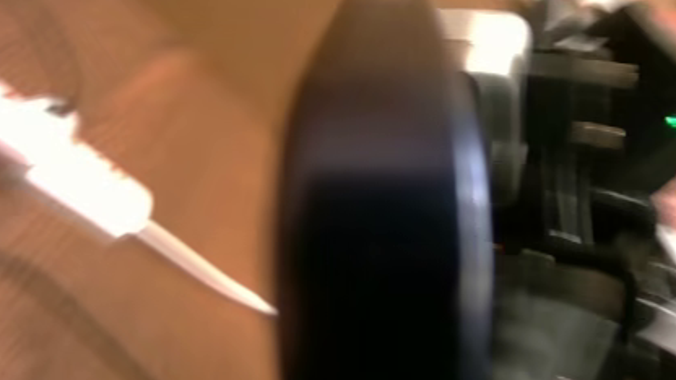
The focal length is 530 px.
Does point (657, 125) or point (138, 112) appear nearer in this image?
point (657, 125)

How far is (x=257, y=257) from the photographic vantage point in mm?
704

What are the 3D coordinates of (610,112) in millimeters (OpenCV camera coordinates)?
(99, -28, 184)

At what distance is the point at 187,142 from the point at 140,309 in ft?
0.849

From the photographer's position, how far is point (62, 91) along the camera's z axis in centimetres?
59.4

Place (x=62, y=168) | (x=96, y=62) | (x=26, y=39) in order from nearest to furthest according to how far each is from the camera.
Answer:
1. (x=62, y=168)
2. (x=26, y=39)
3. (x=96, y=62)

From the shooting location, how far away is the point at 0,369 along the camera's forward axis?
410mm

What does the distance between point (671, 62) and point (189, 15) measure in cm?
76.1

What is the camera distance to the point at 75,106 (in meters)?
0.599

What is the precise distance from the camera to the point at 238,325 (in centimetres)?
61.5

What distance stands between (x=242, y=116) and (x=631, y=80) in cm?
73.2

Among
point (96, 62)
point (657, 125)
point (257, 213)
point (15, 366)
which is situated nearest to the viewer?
point (657, 125)

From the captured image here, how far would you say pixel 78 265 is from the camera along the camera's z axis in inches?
19.74

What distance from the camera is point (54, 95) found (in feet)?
1.915

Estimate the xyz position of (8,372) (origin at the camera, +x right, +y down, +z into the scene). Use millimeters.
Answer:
(-243, 136, 412)

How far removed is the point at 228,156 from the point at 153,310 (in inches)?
11.28

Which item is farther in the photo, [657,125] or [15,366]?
[15,366]

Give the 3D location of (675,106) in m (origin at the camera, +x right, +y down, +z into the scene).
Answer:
(0.119, -0.030, 0.175)

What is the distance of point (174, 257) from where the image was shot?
593 millimetres

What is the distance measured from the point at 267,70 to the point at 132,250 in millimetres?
410

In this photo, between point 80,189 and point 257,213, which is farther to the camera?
point 257,213

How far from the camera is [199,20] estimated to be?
82.1cm

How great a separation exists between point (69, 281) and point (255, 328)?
8.65 inches
